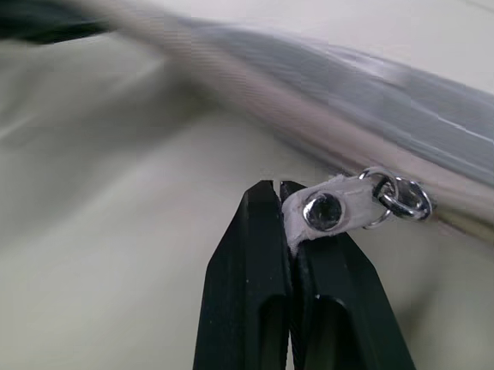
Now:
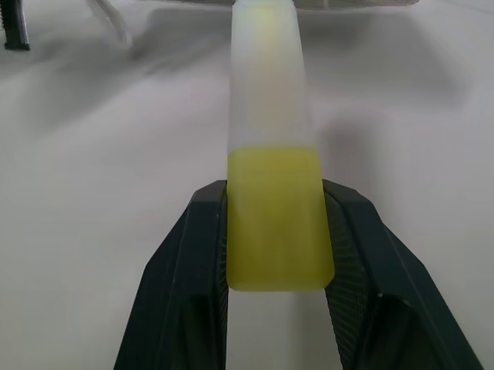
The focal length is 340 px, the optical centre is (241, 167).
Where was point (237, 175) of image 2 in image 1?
moved
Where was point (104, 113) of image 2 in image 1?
[159, 233]
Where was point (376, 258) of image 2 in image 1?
on the gripper
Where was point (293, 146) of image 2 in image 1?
out of view
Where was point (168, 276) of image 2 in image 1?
on the gripper
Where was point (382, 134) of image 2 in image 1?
out of view
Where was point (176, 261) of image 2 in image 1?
on the gripper
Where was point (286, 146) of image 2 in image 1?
out of view
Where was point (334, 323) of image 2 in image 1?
on the gripper
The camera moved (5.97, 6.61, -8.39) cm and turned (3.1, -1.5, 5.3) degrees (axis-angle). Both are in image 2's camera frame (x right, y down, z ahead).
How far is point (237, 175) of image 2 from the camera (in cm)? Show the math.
In image 1: it moved, so can't triangulate
Depth ≈ 8.6 cm
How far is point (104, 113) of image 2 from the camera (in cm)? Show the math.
In image 1: (159, 233)
Lens distortion: small
Corrected for the turn = (159, 233) rotated by (-3.1, 1.5, -5.3) degrees = (175, 259)
Shift in y = 259 − 113 = 146 px
Pixels from centre = 259 − 167 = 92 px
Depth = (focal length × move down − pixels from centre × move ahead) / shift = (340 × 6.61 − 92 × (-8.39)) / 146 = (2247.4 − (-771.88)) / 146 = 3019.28 / 146 = 20.7 cm
